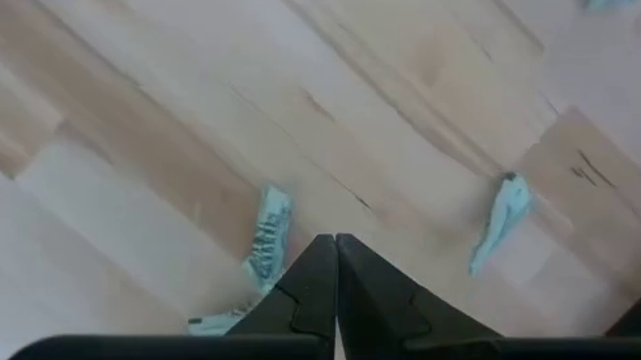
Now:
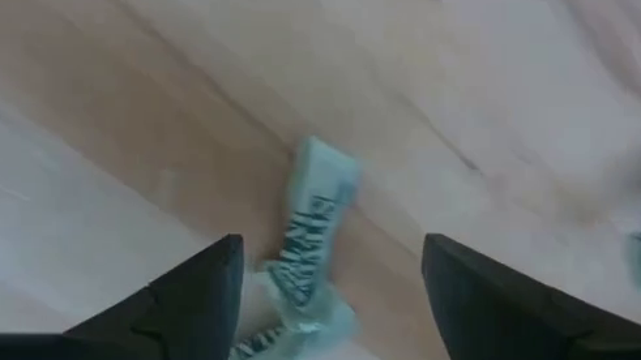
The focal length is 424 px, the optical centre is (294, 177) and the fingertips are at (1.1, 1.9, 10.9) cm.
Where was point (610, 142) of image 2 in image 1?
[450, 190]
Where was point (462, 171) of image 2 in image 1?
[358, 204]
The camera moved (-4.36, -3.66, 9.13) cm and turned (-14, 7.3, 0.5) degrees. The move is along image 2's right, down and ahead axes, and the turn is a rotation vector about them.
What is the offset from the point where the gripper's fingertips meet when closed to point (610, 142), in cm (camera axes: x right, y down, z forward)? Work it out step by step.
Same point in image 1: (450, 190)
Lens distortion: small
Without the rotation = (450, 190) rotated by (14, -7.3, -0.5) degrees = (393, 85)
Shift in x = 393 - 610 = -217 px
Pixels from centre = 393 - 294 = 99 px
Depth = (focal length * move right - pixels from centre * move ahead) / shift = (424 * (-4.36) - 99 * 9.13) / (-217) = (-1848.64 - 903.87) / (-217) = -2752.51 / (-217) = 12.7 cm
Right of the camera = (x - centre x) * depth / focal length = (610 - 294) * 12.7 / 424 = 9.5 cm
Down from the camera = (y - centre y) * depth / focal length = (142 - 177) * 12.7 / 424 = -1.0 cm
Offset = (right, down, depth) - fingertips = (9.5, -1.0, 12.7) - (1.1, 1.9, 10.9) = (8.4, -2.9, 1.8) cm
Would the fingertips close on that exact spot? no
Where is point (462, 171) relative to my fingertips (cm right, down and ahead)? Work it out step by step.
Same point in image 1: (358, 204)
Lens distortion: small
Without the rotation = (358, 204) rotated by (14, -7.3, -0.5) degrees = (304, 99)
Shift in x = 304 - 462 = -158 px
Pixels from centre = 304 - 294 = 10 px
Depth = (focal length * move right - pixels from centre * move ahead) / shift = (424 * (-4.36) - 10 * 9.13) / (-158) = (-1848.64 - 91.3) / (-158) = -1939.94 / (-158) = 12.3 cm
Right of the camera = (x - centre x) * depth / focal length = (462 - 294) * 12.3 / 424 = 4.9 cm
Down from the camera = (y - centre y) * depth / focal length = (171 - 177) * 12.3 / 424 = -0.2 cm
Offset = (right, down, depth) - fingertips = (4.9, -0.2, 12.3) - (1.1, 1.9, 10.9) = (3.8, -2.1, 1.4) cm
Would the fingertips close on that exact spot? no
